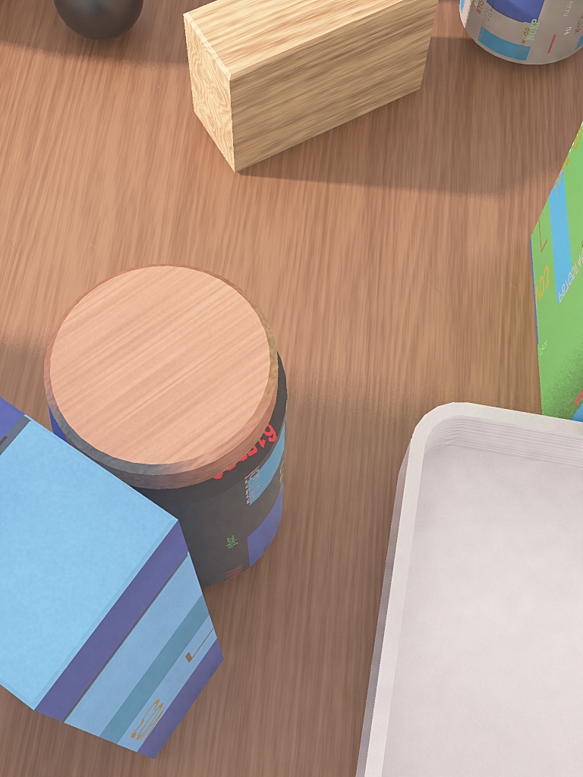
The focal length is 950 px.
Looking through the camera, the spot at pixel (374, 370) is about 14.6 inches away.
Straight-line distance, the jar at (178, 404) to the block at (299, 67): 7.5 inches.
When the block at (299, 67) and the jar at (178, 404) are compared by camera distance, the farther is the block.
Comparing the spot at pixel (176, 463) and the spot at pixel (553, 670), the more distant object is the spot at pixel (553, 670).
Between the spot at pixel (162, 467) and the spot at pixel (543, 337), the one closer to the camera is the spot at pixel (162, 467).
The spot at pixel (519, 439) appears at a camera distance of 13.3 inches.
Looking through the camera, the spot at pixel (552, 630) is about 13.0 inches away.
